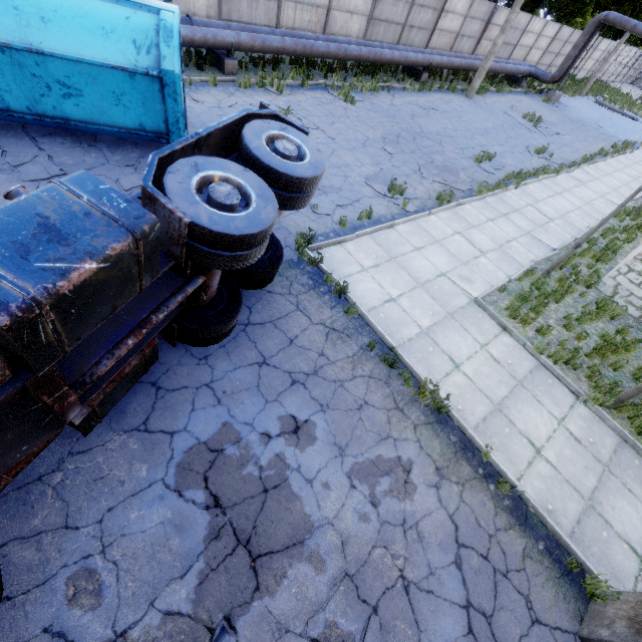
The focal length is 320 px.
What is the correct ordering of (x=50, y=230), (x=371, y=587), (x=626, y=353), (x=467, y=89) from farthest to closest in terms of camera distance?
1. (x=467, y=89)
2. (x=626, y=353)
3. (x=371, y=587)
4. (x=50, y=230)

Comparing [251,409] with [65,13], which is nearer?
[251,409]

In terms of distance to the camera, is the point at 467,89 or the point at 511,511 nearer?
the point at 511,511

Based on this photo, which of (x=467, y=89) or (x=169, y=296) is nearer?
(x=169, y=296)

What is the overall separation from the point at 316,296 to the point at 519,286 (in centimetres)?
599

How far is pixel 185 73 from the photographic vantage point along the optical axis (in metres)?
11.8

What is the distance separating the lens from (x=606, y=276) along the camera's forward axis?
990 cm

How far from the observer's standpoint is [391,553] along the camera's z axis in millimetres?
4332

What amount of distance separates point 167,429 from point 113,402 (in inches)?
31.8

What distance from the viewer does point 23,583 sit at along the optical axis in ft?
11.0

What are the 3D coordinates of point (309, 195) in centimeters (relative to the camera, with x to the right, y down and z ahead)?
(-17, -191, 486)

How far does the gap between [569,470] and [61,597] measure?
7.58 m

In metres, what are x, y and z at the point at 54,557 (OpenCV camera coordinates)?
(-2.92, 2.59, 3.52)

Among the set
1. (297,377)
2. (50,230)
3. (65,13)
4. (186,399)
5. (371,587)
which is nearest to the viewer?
(50,230)

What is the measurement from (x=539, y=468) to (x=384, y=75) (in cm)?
2074

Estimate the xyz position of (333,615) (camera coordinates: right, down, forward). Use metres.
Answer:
(0.15, 3.46, 3.78)

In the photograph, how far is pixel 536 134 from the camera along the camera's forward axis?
18672 millimetres

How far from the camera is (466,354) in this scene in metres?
6.87

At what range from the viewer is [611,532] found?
5.29 metres

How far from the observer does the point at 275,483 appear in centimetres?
449

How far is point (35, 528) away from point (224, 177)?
4.55 metres

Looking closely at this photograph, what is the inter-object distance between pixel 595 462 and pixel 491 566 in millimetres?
3226

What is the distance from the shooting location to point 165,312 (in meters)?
4.02
